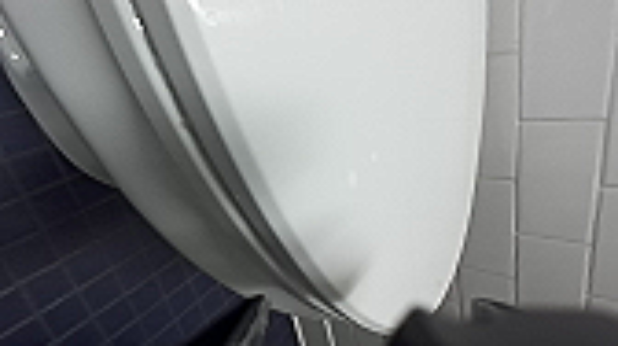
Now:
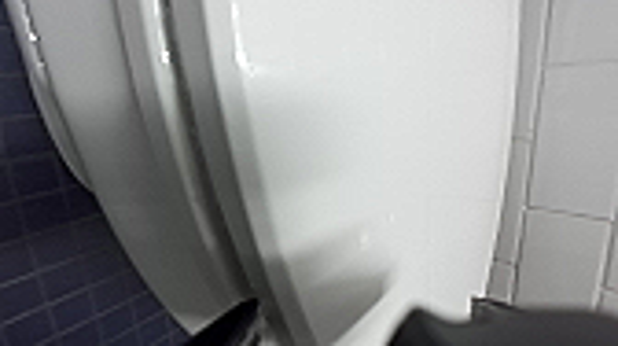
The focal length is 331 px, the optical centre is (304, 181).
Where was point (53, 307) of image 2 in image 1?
[83, 291]
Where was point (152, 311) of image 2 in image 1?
[176, 282]
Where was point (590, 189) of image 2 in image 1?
[581, 91]
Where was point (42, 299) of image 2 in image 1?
[71, 285]
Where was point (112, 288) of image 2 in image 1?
[134, 267]
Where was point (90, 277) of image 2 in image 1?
[111, 259]
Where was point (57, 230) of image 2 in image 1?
[69, 219]
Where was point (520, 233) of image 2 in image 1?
[517, 149]
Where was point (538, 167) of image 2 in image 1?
[528, 78]
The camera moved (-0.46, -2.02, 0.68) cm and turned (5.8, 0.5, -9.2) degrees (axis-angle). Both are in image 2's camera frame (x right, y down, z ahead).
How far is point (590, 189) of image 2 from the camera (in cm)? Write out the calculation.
Same point in image 1: (581, 91)
Lens distortion: small
Corrected for the turn = (581, 91) rotated by (-5.8, -0.5, 9.2) degrees = (580, 170)
Disparity in y = 170 - 189 = -19 px
Pixels from centre = 170 - 181 = -11 px
Depth = (focal length * move down - pixels from centre * move ahead) / disparity = (331 * (-2.02) - (-11) * 0.68) / (-19) = (-668.62 - (-7.48)) / (-19) = -661.14 / (-19) = 34.8 cm
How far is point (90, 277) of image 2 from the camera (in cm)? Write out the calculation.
Same point in image 1: (111, 259)
Lens distortion: small
Corrected for the turn = (111, 259) rotated by (-5.8, -0.5, 9.2) degrees = (89, 262)
Disparity in y = 262 - 277 = -15 px
Pixels from centre = 262 - 181 = 81 px
Depth = (focal length * move down - pixels from centre * move ahead) / disparity = (331 * (-2.02) - 81 * 0.68) / (-15) = (-668.62 - 55.08) / (-15) = -723.7 / (-15) = 48.2 cm
